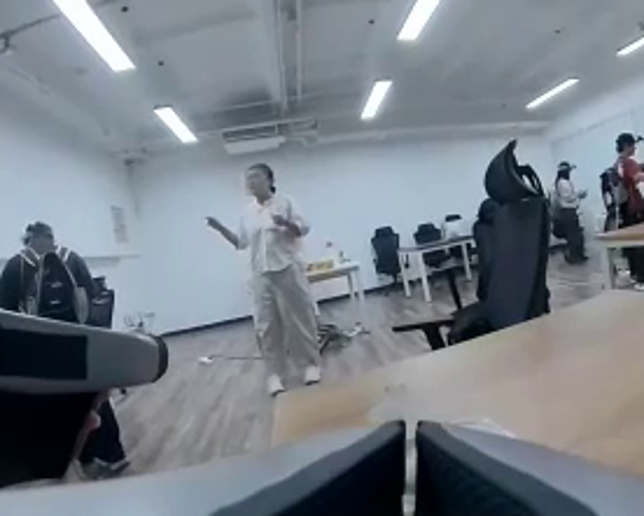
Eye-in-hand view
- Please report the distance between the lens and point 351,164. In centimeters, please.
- 567.1 cm
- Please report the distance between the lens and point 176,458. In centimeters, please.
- 194.8 cm
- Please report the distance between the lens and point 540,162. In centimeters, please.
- 513.6 cm
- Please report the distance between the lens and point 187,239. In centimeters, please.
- 566.8 cm
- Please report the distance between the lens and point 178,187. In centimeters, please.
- 569.0 cm
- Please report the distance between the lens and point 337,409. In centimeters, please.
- 50.0 cm
